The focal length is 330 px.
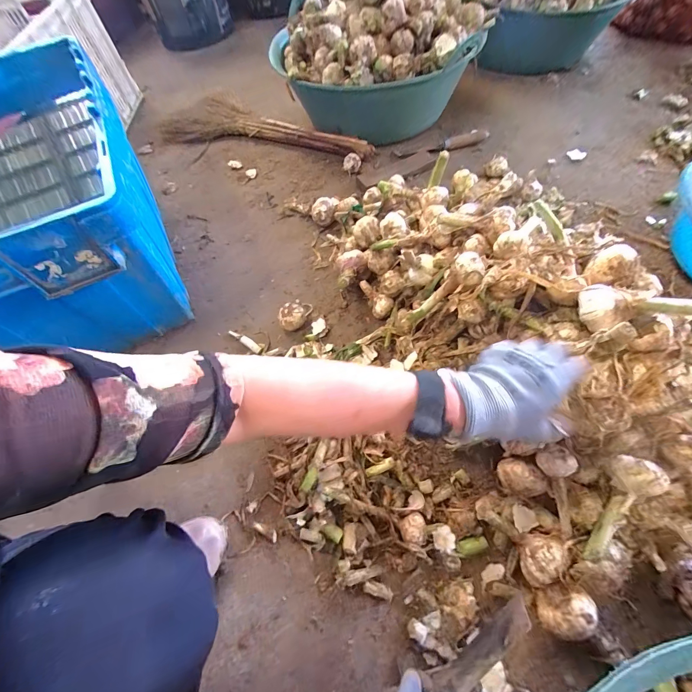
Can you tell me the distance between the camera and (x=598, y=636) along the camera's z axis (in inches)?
14.90

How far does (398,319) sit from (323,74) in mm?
638

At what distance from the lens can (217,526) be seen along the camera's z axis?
45.4 cm

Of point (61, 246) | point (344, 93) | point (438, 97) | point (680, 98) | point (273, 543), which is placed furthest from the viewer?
point (680, 98)

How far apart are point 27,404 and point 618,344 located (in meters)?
0.437

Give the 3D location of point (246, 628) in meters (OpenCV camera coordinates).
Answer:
(-0.130, 0.367, 0.423)

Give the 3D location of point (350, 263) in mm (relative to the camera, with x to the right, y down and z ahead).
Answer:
(8, -160, 630)

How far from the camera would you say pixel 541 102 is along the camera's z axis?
103.5 centimetres

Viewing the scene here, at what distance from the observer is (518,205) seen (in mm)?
758

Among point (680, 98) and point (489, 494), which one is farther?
point (680, 98)

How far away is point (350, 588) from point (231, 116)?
48.56 inches

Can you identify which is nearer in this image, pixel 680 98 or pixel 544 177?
pixel 544 177

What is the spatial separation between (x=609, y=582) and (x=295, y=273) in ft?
2.241

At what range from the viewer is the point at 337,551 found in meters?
0.454

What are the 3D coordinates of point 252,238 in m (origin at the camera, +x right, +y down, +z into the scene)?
(-0.226, -0.260, 0.784)

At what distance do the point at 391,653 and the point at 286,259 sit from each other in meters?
0.695

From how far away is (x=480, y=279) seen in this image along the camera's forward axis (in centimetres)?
44.4

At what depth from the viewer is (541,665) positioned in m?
0.391

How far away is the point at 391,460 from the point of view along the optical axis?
47.5 cm

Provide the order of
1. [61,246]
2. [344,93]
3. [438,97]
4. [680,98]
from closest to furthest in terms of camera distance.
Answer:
1. [61,246]
2. [344,93]
3. [438,97]
4. [680,98]

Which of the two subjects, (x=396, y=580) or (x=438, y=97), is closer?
(x=396, y=580)

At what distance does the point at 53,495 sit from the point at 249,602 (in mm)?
381

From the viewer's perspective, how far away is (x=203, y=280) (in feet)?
2.400
